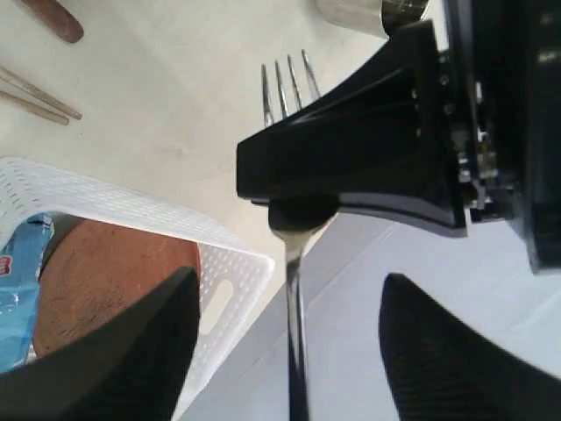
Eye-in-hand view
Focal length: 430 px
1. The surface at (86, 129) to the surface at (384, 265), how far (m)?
Close to 0.633 meters.
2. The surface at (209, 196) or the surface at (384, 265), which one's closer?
The surface at (209, 196) is nearer.
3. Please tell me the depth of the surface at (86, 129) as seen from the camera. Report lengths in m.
0.308 meters, roughly.
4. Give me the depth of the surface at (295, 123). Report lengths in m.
Maybe 0.146 meters.
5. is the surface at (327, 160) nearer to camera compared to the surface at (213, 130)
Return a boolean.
True
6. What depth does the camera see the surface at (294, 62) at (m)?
I'd estimate 0.409 meters.
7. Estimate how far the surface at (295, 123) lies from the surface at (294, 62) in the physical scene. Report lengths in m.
It comes to 0.282 meters.
